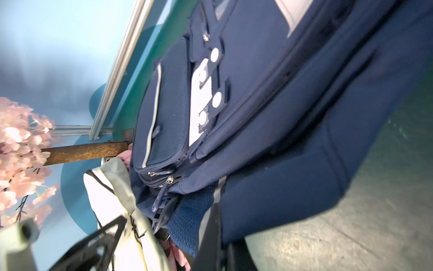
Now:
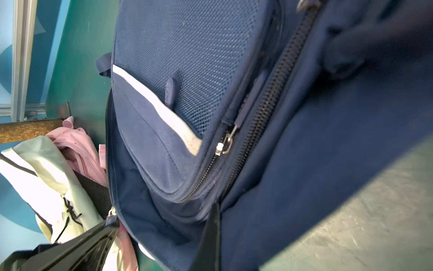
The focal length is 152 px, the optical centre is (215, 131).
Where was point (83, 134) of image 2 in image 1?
hidden
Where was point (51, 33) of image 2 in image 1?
[130, 74]
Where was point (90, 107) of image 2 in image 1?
hidden
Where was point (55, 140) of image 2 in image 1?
[124, 162]
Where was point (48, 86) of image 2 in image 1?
[118, 113]
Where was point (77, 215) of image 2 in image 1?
[139, 235]
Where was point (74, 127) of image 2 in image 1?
hidden
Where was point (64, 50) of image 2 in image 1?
[137, 87]
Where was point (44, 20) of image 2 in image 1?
[129, 67]
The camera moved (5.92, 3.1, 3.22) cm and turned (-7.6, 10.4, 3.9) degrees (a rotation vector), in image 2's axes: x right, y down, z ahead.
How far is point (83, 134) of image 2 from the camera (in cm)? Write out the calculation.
Same point in image 1: hidden, so can't triangulate
Estimated depth ≈ 42.5 cm
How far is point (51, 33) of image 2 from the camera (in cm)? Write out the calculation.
Same point in image 1: (130, 74)
Lens distortion: small, but non-square pixels can throw off triangulation
Estimated depth ≈ 48.3 cm
